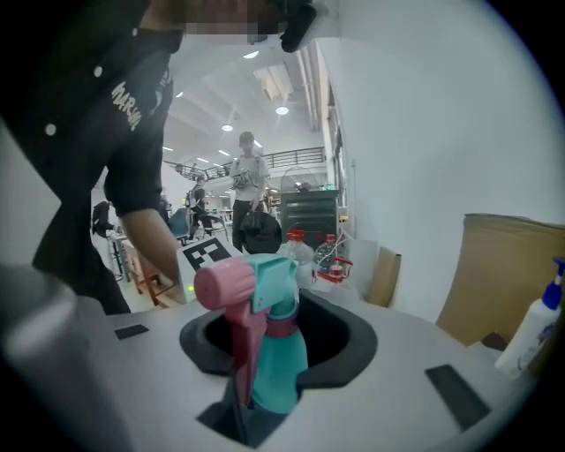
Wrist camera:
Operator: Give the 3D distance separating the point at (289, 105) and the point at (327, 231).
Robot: Approximately 5519 mm.
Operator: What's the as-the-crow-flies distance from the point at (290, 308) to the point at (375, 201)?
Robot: About 1061 mm apart.
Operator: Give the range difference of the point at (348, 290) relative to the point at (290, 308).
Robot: by 448 mm
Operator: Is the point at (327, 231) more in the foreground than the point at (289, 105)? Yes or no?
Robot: yes
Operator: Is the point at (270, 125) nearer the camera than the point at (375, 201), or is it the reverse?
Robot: The point at (375, 201) is closer to the camera.
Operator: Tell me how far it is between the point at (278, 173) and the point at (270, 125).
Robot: Best guess: 2204 mm.
